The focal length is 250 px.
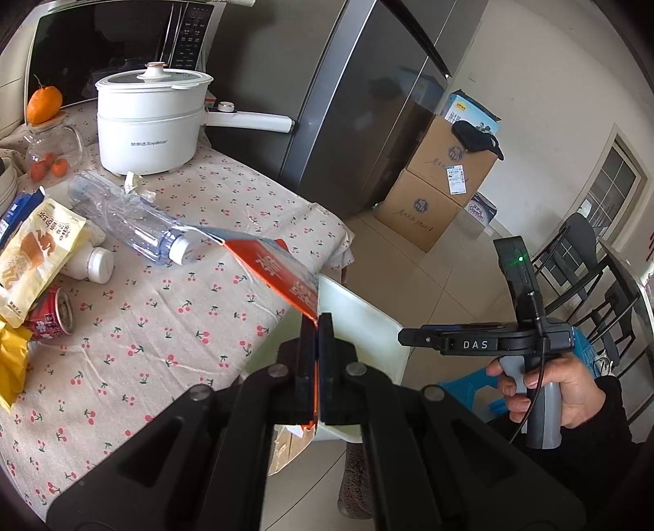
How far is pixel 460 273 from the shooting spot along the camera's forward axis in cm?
116.9

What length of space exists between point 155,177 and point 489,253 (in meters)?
2.013

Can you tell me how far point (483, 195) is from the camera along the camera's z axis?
2.154 meters

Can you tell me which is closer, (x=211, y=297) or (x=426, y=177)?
(x=211, y=297)

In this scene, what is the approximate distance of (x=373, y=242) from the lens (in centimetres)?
105.1

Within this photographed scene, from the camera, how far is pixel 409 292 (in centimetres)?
89.9

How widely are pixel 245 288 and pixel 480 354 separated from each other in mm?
255

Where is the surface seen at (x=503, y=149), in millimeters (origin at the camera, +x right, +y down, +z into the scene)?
(1899, -1093, 1844)

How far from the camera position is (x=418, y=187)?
1032mm

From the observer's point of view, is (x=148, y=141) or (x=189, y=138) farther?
(x=189, y=138)

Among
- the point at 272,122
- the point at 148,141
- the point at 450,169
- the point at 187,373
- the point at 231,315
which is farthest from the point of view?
the point at 450,169

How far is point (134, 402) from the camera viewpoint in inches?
5.87

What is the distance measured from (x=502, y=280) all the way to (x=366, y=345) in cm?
147.9

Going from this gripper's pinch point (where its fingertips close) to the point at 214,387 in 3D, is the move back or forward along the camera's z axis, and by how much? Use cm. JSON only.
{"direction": "forward", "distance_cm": 6.6}

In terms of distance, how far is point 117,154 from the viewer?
0.299 m

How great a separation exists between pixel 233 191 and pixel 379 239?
2.583ft

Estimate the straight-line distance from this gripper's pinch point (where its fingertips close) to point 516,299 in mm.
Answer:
165

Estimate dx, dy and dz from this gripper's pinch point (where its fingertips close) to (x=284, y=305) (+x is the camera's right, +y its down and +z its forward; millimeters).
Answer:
(-38, 23, 163)

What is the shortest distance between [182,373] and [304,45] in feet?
2.174

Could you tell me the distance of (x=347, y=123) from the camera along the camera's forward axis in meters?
0.574

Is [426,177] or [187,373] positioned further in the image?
[426,177]

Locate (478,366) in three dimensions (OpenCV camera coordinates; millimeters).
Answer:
(619, 417, 747)

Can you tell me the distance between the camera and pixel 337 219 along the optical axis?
464 millimetres

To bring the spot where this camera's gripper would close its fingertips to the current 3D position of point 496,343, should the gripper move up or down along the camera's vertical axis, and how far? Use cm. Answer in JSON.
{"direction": "down", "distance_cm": 3.0}

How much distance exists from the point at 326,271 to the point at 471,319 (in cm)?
85.3

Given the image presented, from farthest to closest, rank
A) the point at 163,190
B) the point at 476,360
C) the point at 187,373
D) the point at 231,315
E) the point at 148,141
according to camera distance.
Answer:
the point at 476,360, the point at 163,190, the point at 148,141, the point at 231,315, the point at 187,373

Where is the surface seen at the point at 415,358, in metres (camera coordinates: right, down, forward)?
(0.307, 0.315, 0.689)
